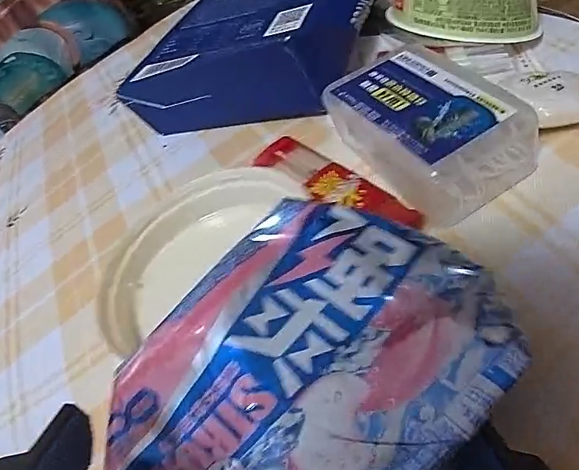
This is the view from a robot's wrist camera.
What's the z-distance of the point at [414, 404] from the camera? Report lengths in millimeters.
104 millimeters.
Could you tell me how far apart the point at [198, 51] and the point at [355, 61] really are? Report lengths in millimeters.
85 millimeters.
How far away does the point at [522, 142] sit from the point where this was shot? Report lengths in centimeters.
15.1 centimeters.
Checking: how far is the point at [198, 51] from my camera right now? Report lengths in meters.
0.248 meters.
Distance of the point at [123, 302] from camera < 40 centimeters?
Yes.
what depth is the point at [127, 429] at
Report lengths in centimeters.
12.4 centimeters.
